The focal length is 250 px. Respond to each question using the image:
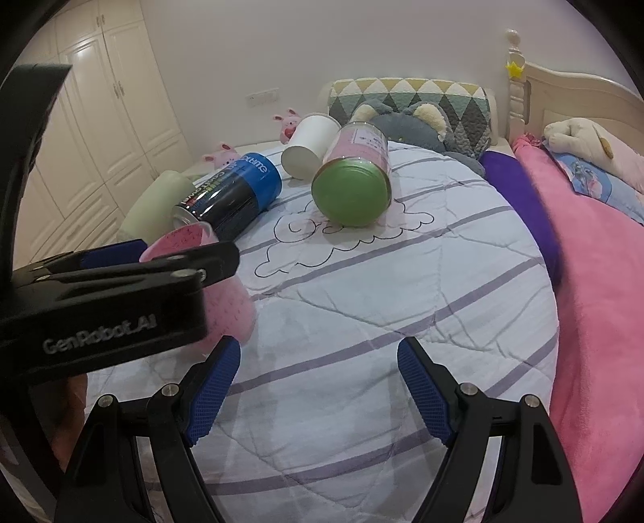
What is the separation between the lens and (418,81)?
0.70 metres

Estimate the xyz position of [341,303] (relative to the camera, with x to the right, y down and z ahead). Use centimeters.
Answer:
(1.5, 1.8, 15.7)

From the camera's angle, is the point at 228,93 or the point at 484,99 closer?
the point at 484,99

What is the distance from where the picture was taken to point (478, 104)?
1.959 feet

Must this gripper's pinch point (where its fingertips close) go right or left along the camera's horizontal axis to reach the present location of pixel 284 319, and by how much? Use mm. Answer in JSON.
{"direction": "left", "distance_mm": 23}

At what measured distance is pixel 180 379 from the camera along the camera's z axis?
0.454 ft

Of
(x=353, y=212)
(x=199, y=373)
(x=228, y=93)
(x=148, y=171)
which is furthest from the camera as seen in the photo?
(x=148, y=171)

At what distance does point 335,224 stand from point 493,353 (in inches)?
6.51

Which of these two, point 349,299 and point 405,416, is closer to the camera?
point 405,416

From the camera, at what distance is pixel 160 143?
1456mm

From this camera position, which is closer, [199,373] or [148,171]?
[199,373]

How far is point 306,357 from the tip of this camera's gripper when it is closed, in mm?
14

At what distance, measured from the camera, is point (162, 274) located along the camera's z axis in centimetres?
6.5

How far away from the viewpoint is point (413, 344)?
102mm

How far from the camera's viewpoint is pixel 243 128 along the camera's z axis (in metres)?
1.36

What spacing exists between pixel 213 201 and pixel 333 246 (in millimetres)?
114

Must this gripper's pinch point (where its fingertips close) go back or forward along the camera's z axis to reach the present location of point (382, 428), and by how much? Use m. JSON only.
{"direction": "back", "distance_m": 0.031}

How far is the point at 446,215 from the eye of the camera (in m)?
0.20

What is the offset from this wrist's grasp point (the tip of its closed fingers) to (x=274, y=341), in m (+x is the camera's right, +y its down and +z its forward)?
(-0.028, 0.004, 0.018)

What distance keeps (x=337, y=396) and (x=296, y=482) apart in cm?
5.0

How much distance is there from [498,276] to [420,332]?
0.08 meters

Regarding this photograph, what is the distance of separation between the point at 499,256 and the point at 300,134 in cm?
26.4

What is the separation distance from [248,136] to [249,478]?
1.72 meters

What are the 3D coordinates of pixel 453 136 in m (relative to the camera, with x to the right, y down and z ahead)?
(0.460, -0.473, 0.656)

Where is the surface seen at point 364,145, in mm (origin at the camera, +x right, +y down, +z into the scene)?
(39, -110, 187)

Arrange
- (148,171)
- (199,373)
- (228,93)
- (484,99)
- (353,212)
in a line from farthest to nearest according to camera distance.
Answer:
(148,171) > (228,93) > (484,99) > (353,212) > (199,373)

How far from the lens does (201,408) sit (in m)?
0.07
